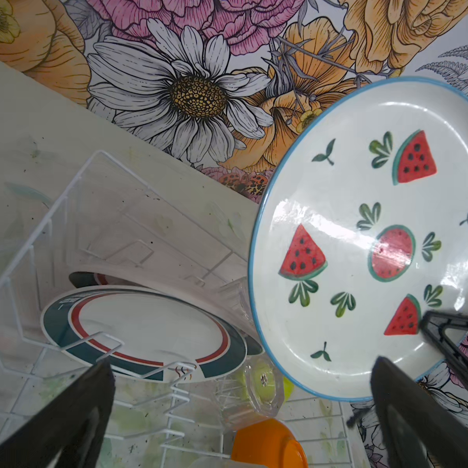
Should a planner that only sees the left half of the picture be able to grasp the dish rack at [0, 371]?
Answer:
yes
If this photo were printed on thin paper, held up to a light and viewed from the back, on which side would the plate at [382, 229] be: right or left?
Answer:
left
